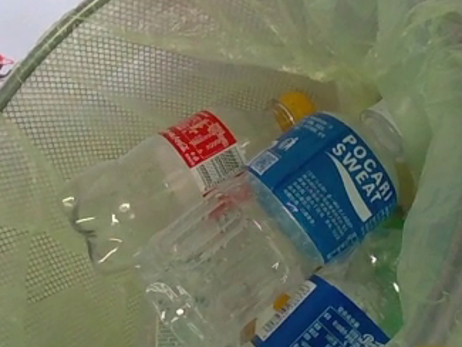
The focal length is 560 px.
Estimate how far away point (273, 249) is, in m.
0.248
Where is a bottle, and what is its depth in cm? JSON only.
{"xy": [292, 216], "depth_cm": 24.5}
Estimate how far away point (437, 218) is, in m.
0.151
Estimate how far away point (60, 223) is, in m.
0.324
